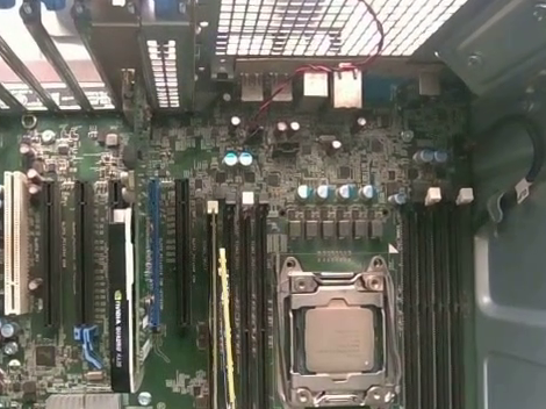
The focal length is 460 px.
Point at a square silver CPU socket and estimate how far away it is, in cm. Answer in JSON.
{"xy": [340, 331], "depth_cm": 28.5}
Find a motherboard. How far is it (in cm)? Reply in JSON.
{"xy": [178, 273], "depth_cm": 28.6}
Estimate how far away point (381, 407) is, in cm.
29.1
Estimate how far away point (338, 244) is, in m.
0.293
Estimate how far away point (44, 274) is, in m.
0.277
